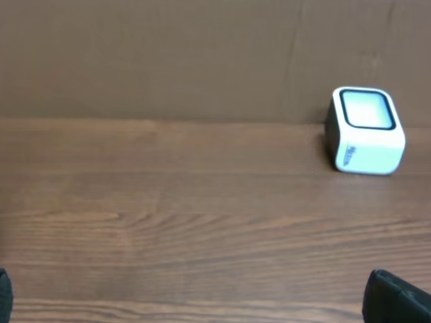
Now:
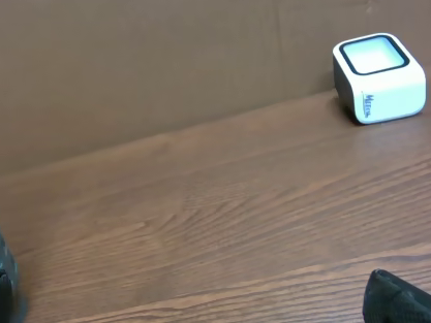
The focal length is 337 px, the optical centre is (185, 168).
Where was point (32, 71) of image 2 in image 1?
[34, 20]
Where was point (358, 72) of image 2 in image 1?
[349, 123]
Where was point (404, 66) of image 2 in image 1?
[390, 130]
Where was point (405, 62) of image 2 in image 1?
[392, 126]
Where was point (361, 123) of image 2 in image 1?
[337, 169]
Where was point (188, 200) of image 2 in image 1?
[165, 202]
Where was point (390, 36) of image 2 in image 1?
[386, 96]
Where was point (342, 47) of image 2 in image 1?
[342, 93]
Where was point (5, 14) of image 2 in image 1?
out of view
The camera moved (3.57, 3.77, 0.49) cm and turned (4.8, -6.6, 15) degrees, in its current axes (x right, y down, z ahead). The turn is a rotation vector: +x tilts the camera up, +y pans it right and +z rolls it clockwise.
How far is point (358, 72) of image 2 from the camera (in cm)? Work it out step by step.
Same point in image 1: (349, 123)
Lens distortion: small
Corrected for the turn = (349, 123) rotated by (-4.8, 6.6, -15) degrees = (382, 101)
Parallax in y = 101 - 72 = 29 px
Pixels from centre = 101 - 168 = -67 px
Depth = (focal length * move down - pixels from centre * move ahead) / parallax = (337 * 3.77 - (-67) * 0.49) / 29 = (1270.49 - (-32.83)) / 29 = 1303.32 / 29 = 44.9 cm
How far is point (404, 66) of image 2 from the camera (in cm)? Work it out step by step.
Same point in image 1: (390, 130)
Lens distortion: small
Corrected for the turn = (390, 130) rotated by (-4.8, 6.6, -15) degrees = (429, 96)
Parallax in y = 96 - 66 = 30 px
Pixels from centre = 96 - 168 = -72 px
Depth = (focal length * move down - pixels from centre * move ahead) / parallax = (337 * 3.77 - (-72) * 0.49) / 30 = (1270.49 - (-35.28)) / 30 = 1305.77 / 30 = 43.5 cm
